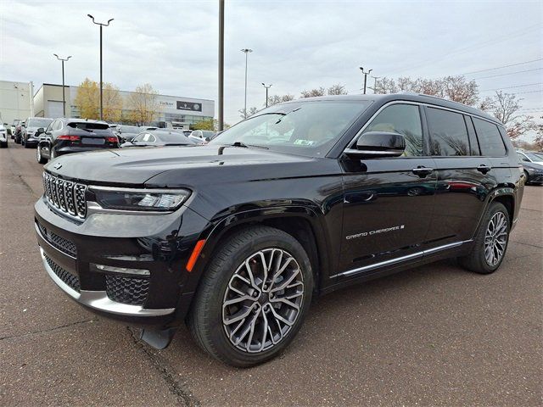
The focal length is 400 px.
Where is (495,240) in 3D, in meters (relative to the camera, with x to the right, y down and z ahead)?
(2.53, 0.42, 4.48)

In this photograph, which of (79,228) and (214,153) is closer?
(79,228)

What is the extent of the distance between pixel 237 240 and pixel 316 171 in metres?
0.74

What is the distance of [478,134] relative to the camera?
4.31 meters

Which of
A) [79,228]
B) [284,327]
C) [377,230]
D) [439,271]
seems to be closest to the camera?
[79,228]

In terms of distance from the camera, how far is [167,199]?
2084mm

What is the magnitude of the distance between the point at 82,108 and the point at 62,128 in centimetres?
5437

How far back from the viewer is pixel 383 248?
3129 millimetres

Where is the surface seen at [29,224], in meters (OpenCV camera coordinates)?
(-3.42, 0.29, 5.62)

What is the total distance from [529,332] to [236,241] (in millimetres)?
2484

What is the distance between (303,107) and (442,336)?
221 centimetres

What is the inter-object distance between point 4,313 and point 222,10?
1158 centimetres

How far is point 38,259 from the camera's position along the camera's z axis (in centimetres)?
416

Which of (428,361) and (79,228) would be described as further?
(428,361)

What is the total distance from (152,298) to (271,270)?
0.73 meters

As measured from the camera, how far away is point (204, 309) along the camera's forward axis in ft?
7.13

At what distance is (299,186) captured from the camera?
2.53 m

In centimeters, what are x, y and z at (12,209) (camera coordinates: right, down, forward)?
(-424, 10, 651)

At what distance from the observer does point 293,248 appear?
2.48 meters

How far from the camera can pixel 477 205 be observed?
403 centimetres

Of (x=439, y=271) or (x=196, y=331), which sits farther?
(x=439, y=271)

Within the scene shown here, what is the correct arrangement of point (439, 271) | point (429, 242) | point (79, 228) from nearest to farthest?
point (79, 228) < point (429, 242) < point (439, 271)

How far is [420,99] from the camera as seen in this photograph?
142 inches
